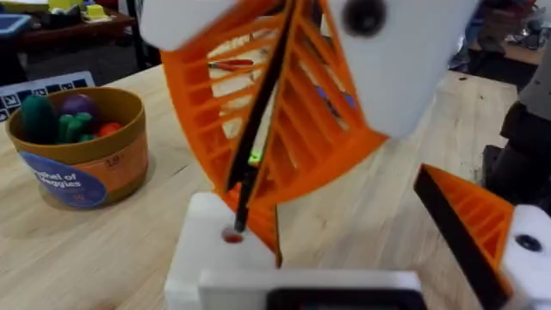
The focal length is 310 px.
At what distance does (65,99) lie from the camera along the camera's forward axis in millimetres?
387

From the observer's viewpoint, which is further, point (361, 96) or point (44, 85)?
point (44, 85)

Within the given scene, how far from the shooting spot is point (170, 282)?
0.360 ft

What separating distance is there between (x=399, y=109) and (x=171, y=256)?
297 millimetres

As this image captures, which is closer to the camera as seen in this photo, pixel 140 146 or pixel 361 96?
pixel 361 96

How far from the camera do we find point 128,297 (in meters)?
0.292

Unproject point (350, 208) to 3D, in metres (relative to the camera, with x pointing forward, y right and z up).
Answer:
(0.403, 0.100, -0.065)

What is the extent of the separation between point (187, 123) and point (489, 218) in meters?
0.160

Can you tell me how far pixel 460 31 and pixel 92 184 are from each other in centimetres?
36.9

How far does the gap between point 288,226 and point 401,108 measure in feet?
0.947

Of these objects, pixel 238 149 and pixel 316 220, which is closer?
pixel 238 149

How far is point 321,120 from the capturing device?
11.8cm

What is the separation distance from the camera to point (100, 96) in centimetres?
42.0

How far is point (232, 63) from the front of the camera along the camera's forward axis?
762 millimetres

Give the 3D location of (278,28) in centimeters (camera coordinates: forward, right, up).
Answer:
(10.9, 0.2, 4.5)

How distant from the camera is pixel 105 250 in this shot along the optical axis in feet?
1.088

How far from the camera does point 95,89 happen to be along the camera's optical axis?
16.39 inches

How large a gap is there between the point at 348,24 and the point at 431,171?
0.324 feet

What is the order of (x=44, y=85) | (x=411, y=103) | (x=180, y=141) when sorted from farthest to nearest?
(x=44, y=85) > (x=180, y=141) > (x=411, y=103)

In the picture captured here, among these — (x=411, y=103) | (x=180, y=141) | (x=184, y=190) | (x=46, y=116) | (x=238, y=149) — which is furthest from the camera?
(x=180, y=141)

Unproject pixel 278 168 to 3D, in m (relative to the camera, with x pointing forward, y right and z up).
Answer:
(0.130, 0.002, -0.004)

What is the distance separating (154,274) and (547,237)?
0.307 m

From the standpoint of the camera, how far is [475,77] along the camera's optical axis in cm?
82.7
